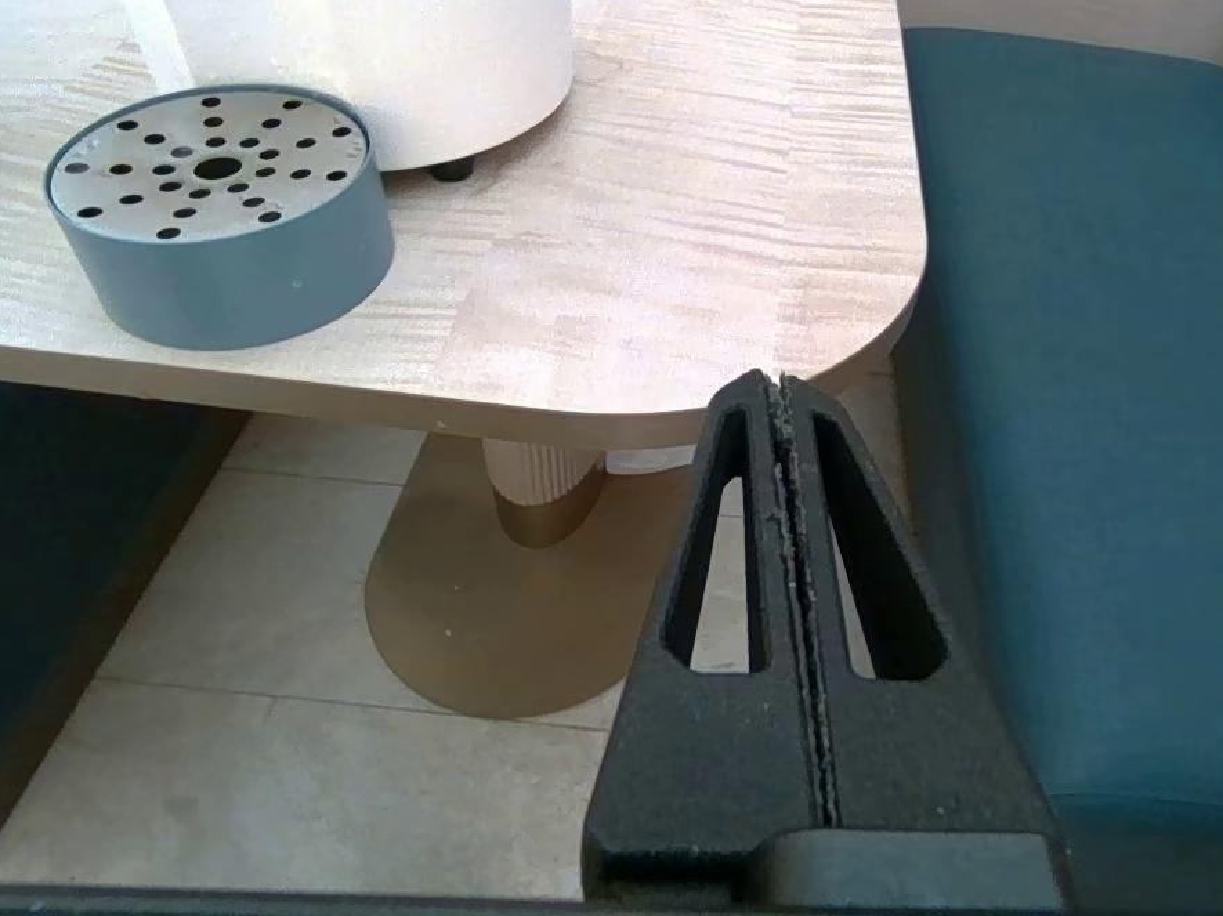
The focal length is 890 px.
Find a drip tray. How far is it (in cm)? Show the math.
Pixel: (219, 212)
Opposite edges: (76, 254), (380, 178)
Apparent size = √((380 − 76)² + (254 − 178)²) = 313 px
Actual size ≈ 11.0 cm
Distance = focal length × actual size / apparent size = 890 × 11.0 / 313 = 31.3 cm
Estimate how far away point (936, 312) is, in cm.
95.3
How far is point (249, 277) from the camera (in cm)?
31.9
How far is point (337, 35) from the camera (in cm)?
36.5
